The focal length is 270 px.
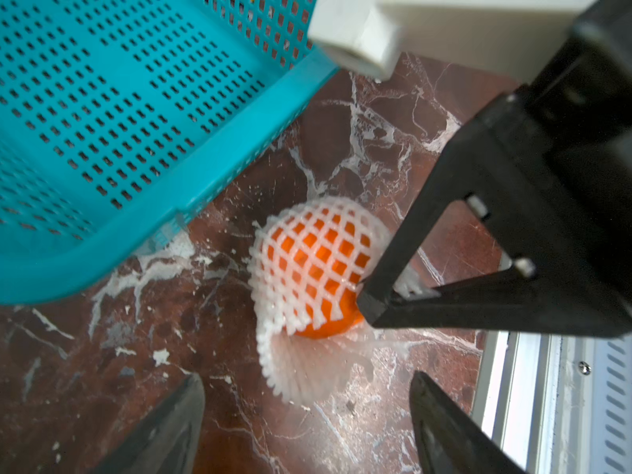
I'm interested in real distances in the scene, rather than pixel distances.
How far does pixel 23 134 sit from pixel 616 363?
20.37 inches

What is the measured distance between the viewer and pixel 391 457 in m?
0.184

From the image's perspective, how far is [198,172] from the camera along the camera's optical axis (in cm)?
10.7

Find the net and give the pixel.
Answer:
(309,246)

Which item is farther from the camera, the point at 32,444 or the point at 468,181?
the point at 32,444

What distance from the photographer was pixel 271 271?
13.4 cm

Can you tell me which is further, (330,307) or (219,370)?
(219,370)

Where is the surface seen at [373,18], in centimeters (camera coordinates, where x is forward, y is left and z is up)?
(8.4, -1.8, 6.4)

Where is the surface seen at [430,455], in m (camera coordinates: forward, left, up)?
(0.082, -0.035, -0.062)

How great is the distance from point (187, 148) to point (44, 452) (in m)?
0.203

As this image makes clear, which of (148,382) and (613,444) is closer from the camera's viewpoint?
(148,382)

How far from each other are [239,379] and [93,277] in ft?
0.397

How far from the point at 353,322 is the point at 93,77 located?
27.9 centimetres

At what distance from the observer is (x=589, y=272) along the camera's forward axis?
2.79 inches

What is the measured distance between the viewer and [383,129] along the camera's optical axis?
0.909ft

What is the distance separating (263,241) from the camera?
5.50 inches

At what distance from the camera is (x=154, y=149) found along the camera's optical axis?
210 mm

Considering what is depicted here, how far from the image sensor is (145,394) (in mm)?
163
